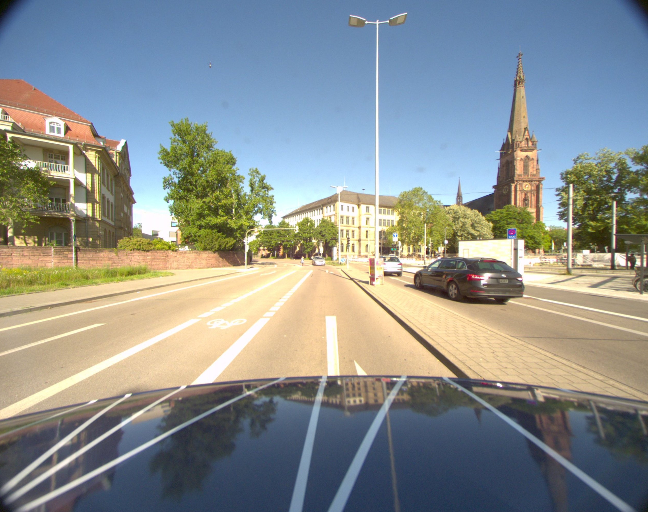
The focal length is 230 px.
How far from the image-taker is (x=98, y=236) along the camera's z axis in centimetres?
3035

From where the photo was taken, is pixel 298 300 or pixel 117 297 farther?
pixel 117 297

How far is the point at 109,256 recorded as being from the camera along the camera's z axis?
2186 cm

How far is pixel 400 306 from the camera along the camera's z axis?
699cm

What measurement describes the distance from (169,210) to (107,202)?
354 inches

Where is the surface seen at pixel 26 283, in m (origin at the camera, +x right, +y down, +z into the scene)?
(-14.07, 1.30, 11.17)

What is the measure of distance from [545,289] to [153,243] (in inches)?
1274

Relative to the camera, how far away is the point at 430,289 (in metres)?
9.30

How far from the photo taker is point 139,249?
928 inches

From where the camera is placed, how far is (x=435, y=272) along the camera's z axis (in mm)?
9151

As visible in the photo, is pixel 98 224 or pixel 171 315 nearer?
pixel 171 315

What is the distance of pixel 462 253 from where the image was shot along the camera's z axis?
19.8m

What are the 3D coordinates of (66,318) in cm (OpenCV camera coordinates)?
(-777, 189, 713)

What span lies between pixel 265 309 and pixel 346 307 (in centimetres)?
263

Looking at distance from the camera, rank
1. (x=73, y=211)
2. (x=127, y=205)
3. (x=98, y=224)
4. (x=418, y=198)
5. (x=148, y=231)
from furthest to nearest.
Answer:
(x=148, y=231) → (x=418, y=198) → (x=127, y=205) → (x=98, y=224) → (x=73, y=211)

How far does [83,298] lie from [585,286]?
80.7 ft

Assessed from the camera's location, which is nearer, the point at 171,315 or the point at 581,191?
the point at 171,315

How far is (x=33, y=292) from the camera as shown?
33.0 feet

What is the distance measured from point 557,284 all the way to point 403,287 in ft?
33.5

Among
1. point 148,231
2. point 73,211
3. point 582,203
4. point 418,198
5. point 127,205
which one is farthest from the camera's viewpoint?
point 148,231

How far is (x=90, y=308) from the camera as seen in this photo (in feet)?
27.7

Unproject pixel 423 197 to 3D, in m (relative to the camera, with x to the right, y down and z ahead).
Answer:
(27.24, -15.77, 63.99)

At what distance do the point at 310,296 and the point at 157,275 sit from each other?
48.3 feet
